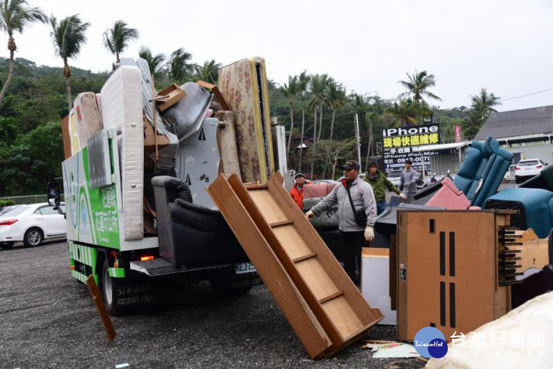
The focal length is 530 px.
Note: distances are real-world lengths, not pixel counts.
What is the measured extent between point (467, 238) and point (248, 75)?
3448mm

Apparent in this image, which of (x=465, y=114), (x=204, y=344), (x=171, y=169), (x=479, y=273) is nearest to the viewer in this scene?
(x=479, y=273)

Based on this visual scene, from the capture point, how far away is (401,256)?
4.34m

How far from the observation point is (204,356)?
175 inches

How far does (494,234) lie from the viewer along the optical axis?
3.80 m

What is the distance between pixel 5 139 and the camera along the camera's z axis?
38.2m

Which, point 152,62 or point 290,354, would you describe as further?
point 152,62

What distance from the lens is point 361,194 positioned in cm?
585

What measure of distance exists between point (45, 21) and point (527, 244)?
2591 centimetres

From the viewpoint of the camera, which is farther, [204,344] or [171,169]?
[171,169]

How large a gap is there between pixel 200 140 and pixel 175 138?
610 millimetres

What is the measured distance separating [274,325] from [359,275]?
4.48 feet

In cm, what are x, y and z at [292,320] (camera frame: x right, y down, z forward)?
(12, 107, 417)

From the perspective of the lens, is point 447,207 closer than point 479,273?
No

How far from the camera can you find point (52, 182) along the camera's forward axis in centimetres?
1014

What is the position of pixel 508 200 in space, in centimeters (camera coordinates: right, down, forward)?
(262, 18, 602)

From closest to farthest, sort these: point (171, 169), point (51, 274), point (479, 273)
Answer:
point (479, 273), point (171, 169), point (51, 274)

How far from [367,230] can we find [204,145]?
2.30 meters

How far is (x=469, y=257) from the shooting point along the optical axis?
393cm

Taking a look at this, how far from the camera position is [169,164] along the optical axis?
619 cm

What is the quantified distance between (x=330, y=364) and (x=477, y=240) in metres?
1.42

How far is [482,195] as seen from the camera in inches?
252

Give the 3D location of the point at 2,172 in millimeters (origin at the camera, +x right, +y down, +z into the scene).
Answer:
(-18155, -823, 35188)
